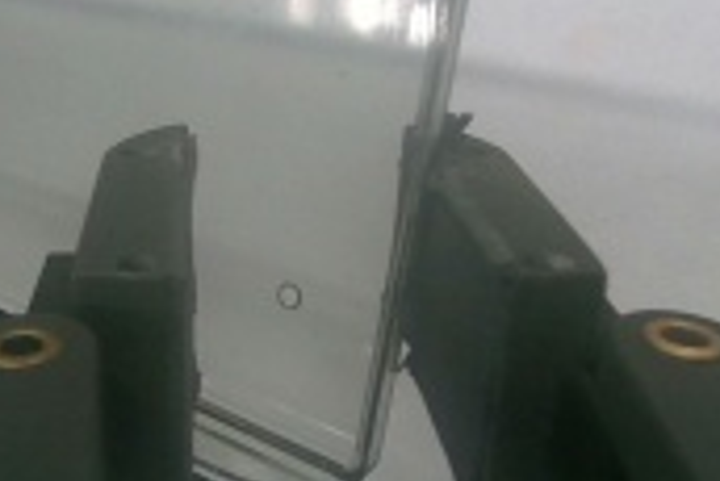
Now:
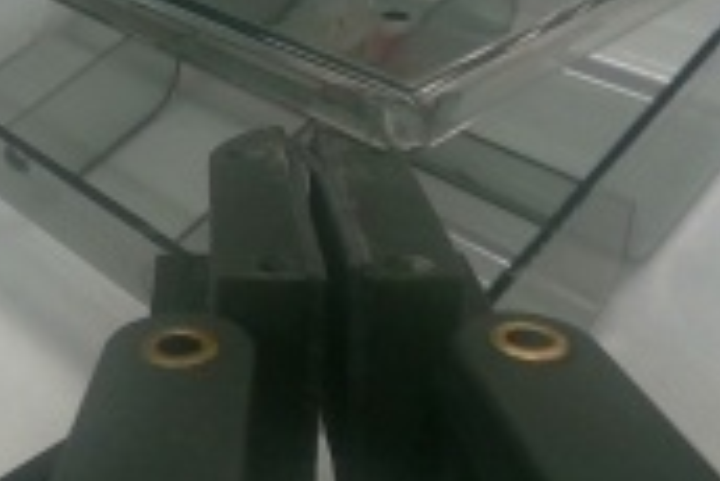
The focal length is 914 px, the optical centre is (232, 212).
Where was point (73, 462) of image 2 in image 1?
on the gripper
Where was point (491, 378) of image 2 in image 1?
on the gripper
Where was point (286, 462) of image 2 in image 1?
on the gripper
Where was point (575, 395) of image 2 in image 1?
on the gripper
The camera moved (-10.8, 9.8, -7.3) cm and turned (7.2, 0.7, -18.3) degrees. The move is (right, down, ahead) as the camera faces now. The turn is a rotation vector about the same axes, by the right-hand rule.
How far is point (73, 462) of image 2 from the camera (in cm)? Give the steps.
In image 1: it moves with the camera, so can't triangulate
Depth ≈ 5.9 cm
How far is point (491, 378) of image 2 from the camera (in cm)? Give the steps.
In image 1: it moves with the camera, so can't triangulate
Depth ≈ 6.7 cm
